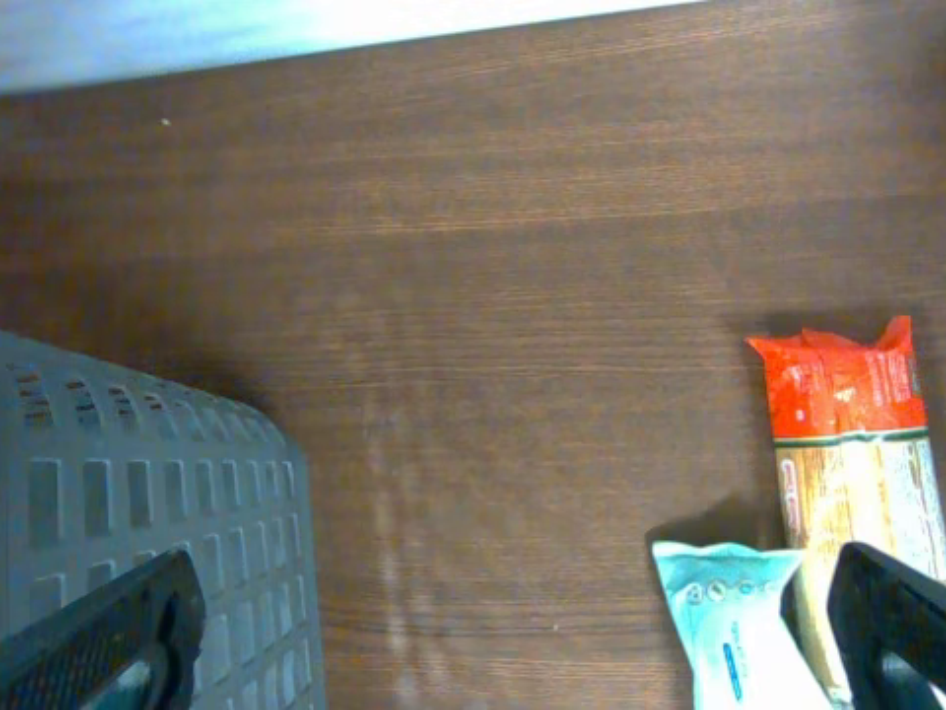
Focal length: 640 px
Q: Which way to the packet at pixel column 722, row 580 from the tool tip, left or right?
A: right
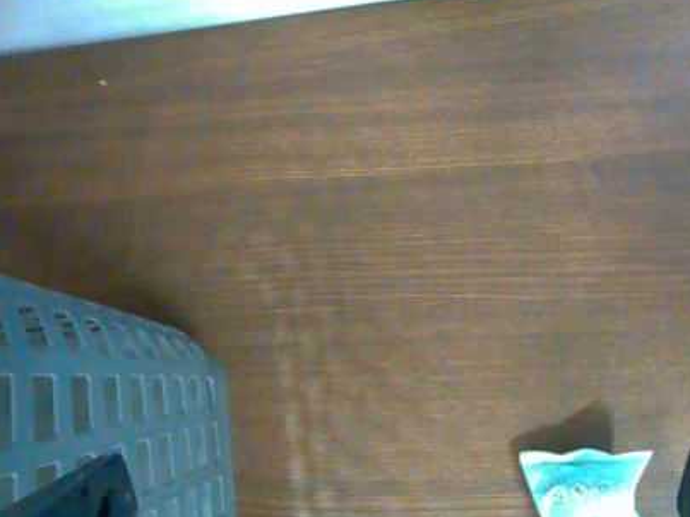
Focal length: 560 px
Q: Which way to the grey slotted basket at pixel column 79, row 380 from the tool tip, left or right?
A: left
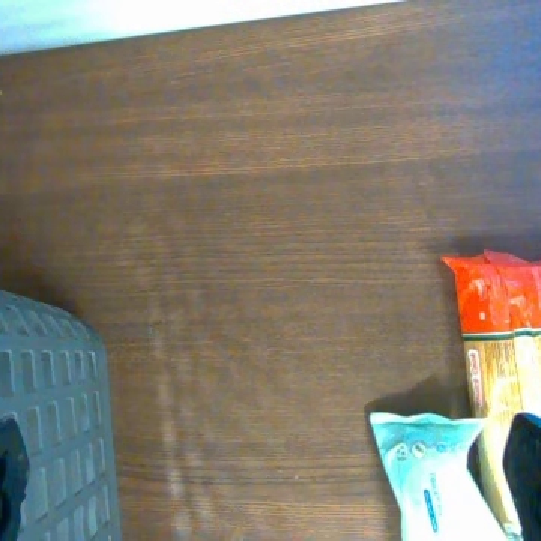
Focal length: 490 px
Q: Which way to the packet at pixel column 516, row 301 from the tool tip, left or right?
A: right
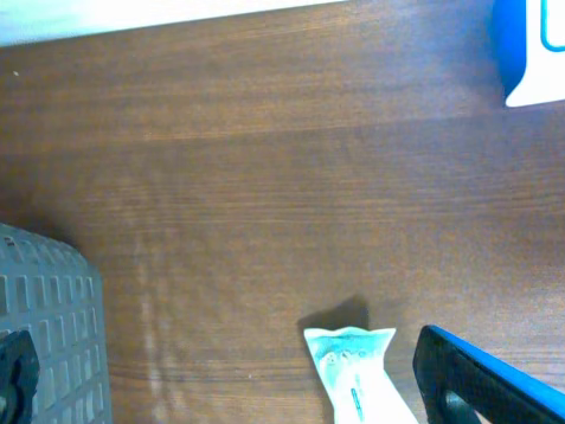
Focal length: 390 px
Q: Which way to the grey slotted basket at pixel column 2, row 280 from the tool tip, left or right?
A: left
